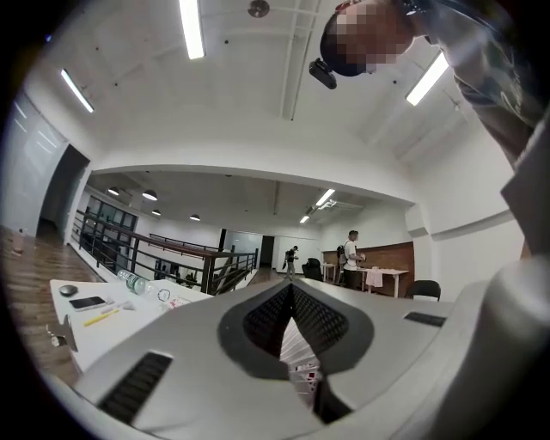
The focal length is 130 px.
Can you estimate how far the surface at <375, 205> is from the surface at <357, 125> in m?
2.4 m.
Can you estimate how far the surface at <205, 128> is from the surface at <388, 151> in m?
3.7 m.
Can you estimate how far the surface at <353, 209> is from the surface at <277, 165> in m?
3.6 m.
Does the surface at <357, 125> lie farther from the camera than the surface at <353, 209>?
No.
Is the surface at <375, 205> less than 6 m from the camera?
Yes.
What depth does the camera see the surface at <277, 165> at in m?
1.7 m.
Need depth of the surface at <205, 128> from the camera. Use m.
1.8 m.
